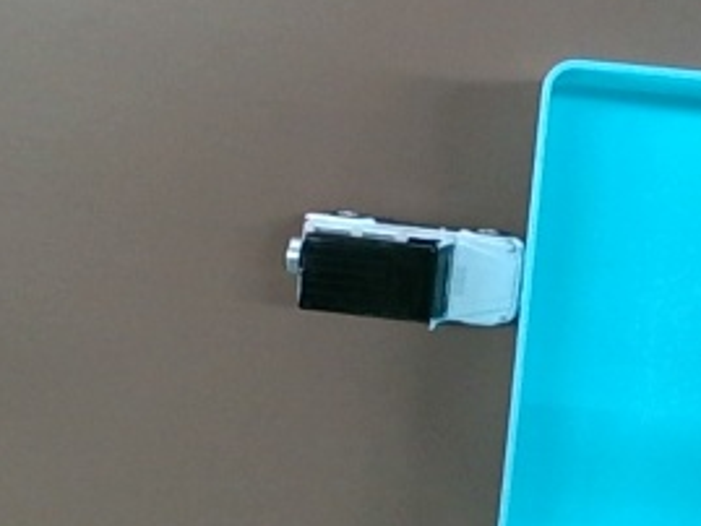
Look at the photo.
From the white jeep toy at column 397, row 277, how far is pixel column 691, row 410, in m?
It comes to 0.200 m.
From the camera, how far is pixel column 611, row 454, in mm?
The depth is 594 mm.
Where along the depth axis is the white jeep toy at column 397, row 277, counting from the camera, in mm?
536 mm from the camera.
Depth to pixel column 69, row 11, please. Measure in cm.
It's roughly 58.0 cm from the lens.
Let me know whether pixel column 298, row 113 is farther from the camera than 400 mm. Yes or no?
yes
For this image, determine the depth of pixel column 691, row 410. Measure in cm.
58.3 cm from the camera.
